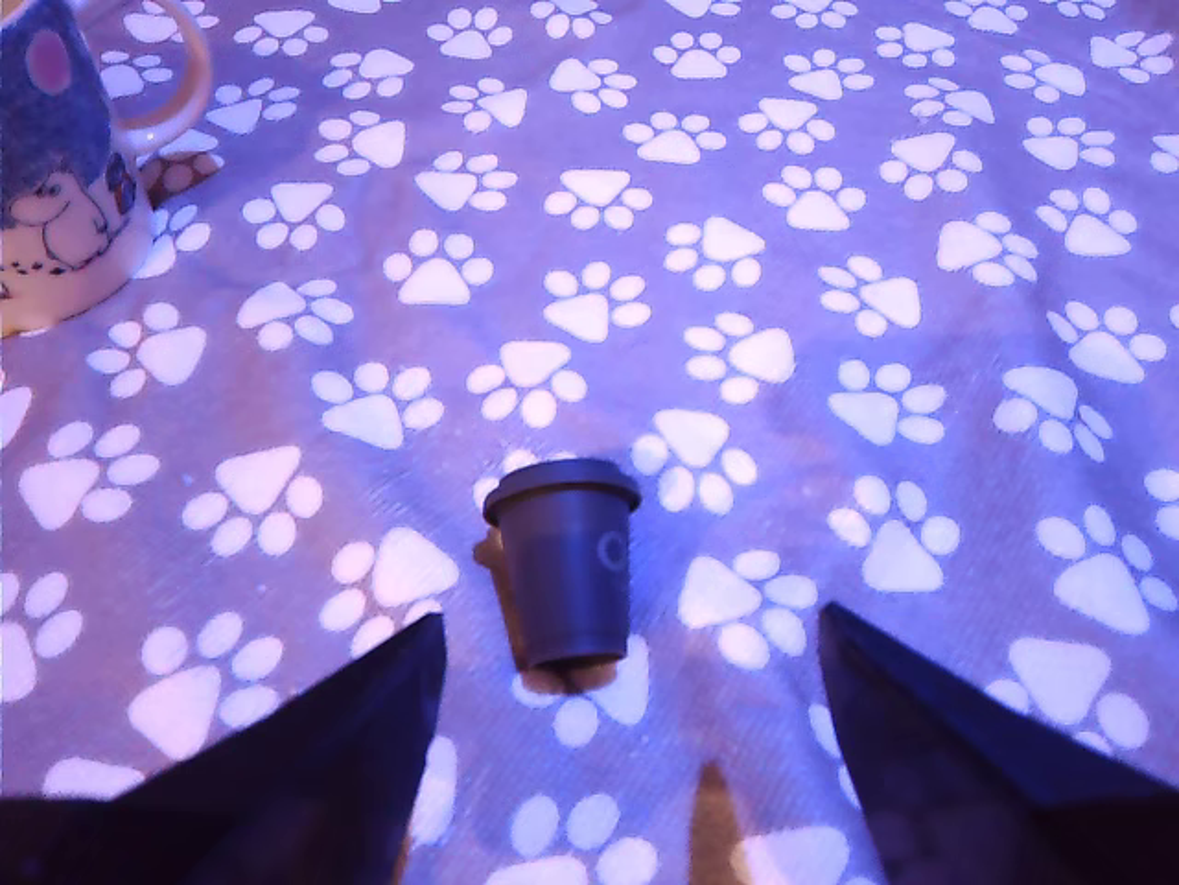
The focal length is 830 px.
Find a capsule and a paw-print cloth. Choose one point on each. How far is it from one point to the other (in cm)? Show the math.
Capsule: at (562, 563), depth ≈ 17.4 cm
Paw-print cloth: at (923, 279), depth ≈ 25.5 cm
Offset in the image plane ≈ 13.1 cm
Depth offset = 25.5 - 17.4 = 8.1 cm
Total distance = √(offset in the image plane² + depth offset²) = √(13.1² + 8.1²) = 15.4 cm
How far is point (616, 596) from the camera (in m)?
0.177
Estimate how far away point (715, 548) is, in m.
0.203
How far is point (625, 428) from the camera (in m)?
0.222
